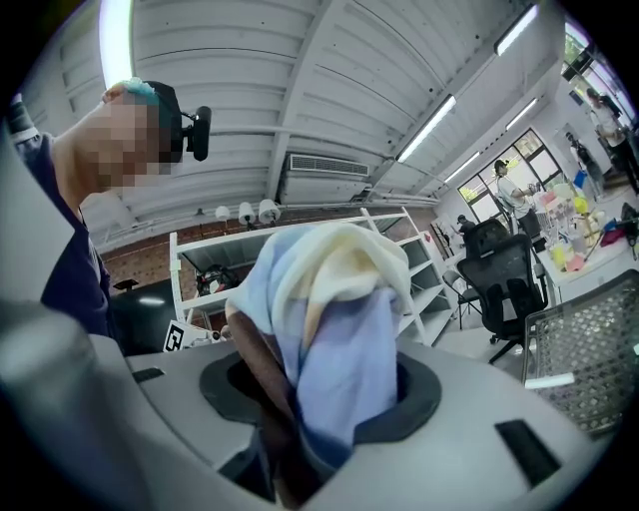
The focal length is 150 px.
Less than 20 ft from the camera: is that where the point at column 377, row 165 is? yep
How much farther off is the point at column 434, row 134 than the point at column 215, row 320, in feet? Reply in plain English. Something like 2.2 ft.
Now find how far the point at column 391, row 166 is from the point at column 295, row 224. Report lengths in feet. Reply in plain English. Roughly 6.2 ft in a straight line.
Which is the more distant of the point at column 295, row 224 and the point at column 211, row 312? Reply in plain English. The point at column 295, row 224 is the more distant one.
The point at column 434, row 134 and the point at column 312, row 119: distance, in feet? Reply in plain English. About 7.7 ft apart.
